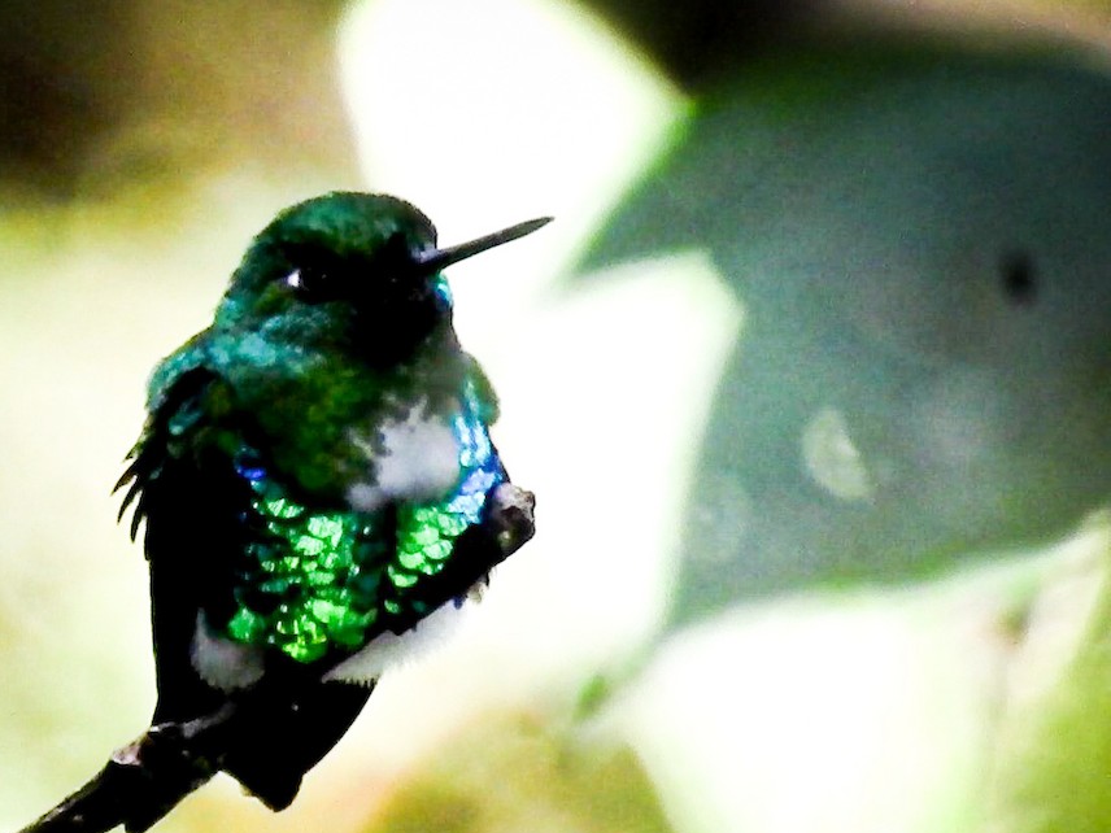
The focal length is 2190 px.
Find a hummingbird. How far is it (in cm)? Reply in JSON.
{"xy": [308, 476], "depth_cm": 26.0}
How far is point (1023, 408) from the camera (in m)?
0.33
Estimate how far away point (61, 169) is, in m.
0.30
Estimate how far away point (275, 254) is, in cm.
27.4
